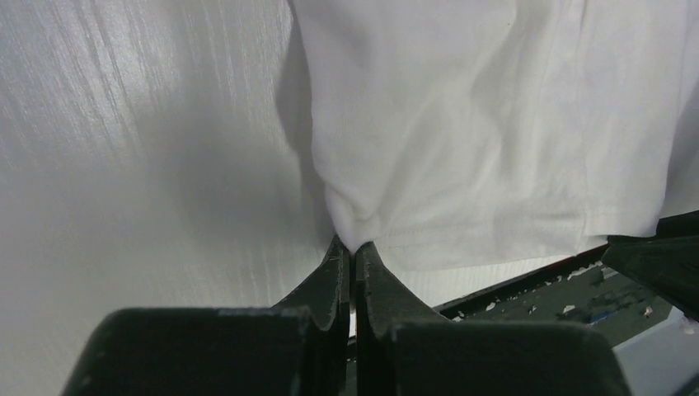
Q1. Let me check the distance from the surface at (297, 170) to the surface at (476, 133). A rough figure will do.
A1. 8 centimeters.

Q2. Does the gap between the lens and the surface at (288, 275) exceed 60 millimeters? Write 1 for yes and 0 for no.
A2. 1

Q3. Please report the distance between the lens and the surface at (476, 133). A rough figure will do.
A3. 15 centimeters.

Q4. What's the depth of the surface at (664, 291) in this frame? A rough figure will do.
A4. 20 centimeters.

